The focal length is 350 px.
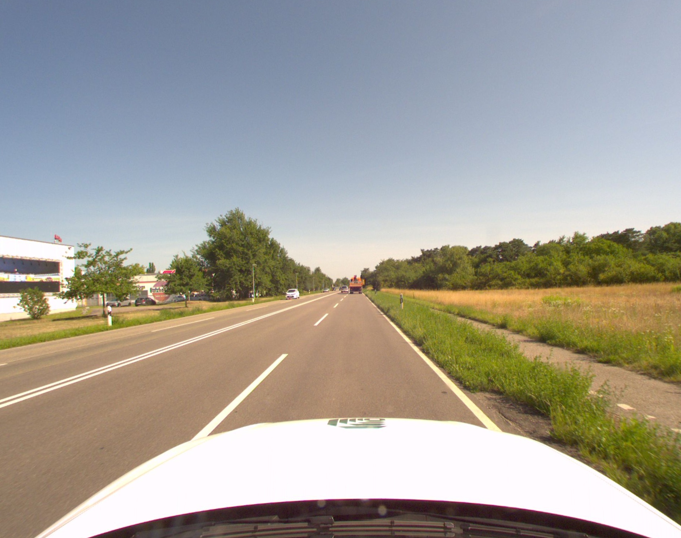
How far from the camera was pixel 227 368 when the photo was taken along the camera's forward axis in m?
6.75

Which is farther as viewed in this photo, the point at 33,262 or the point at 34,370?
the point at 33,262

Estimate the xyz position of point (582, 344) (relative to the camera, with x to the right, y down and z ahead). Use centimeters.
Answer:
(554, 171, 784)

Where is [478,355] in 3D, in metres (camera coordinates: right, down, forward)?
(2.56, 1.59, 6.37)

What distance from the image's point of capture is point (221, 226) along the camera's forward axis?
205 ft

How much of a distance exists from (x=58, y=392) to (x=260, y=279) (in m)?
57.1

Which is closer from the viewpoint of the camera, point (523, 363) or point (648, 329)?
point (523, 363)

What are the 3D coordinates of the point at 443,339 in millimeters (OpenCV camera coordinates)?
(2362, 1593, 7949)

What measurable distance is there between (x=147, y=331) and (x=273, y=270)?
61289 millimetres

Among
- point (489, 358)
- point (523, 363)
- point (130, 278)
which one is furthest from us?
point (130, 278)

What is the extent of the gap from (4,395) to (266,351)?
14.8 ft

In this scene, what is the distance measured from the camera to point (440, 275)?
78.2 meters

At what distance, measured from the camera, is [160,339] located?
37.4ft

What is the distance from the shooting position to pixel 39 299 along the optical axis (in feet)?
124

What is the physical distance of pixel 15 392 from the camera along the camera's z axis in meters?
5.48

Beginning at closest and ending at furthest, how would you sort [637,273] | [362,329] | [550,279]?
[362,329], [637,273], [550,279]

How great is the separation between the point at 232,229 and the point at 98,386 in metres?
58.0

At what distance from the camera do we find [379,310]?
21.7 metres

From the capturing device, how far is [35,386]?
584cm

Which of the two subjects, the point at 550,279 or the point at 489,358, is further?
the point at 550,279

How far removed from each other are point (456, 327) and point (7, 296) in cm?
4912

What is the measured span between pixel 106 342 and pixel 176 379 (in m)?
7.23

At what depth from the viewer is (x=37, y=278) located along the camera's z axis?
142ft
